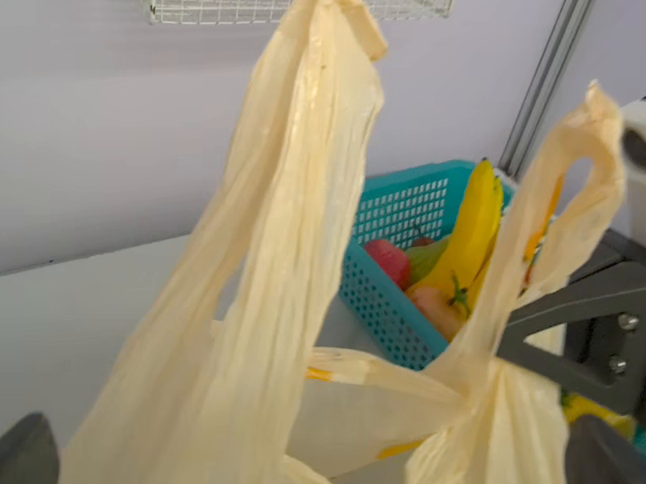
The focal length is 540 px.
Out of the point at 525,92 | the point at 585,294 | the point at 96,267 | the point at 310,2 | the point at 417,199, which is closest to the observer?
the point at 310,2

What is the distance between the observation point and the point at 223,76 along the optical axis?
573mm

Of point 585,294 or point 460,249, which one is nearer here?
point 585,294

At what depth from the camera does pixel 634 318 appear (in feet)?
0.832

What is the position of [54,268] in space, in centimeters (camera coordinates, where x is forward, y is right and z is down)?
(57.6, -28.0, 2.3)

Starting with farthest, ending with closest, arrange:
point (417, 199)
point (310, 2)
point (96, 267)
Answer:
1. point (417, 199)
2. point (96, 267)
3. point (310, 2)

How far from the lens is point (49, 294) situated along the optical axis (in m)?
0.553

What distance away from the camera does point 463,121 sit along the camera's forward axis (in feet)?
2.760

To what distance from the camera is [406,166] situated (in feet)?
2.742

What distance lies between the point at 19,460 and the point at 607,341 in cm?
25.1

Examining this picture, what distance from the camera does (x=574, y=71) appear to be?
0.832 metres

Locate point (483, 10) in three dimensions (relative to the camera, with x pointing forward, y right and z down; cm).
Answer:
(71.6, 22.4, -30.3)

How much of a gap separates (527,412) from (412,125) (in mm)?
576

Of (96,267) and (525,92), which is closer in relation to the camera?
(96,267)

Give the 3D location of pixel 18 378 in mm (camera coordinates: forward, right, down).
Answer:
(485, -260, 105)

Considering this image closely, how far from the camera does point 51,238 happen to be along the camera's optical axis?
0.584m

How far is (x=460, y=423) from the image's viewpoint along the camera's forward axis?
26.6 centimetres

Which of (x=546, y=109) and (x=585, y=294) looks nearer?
(x=585, y=294)

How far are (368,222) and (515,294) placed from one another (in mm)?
389

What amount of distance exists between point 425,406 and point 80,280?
42.6 cm

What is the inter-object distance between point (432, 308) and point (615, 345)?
0.240m

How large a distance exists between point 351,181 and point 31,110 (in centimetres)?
42.1

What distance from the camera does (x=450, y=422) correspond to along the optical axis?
10.54 inches
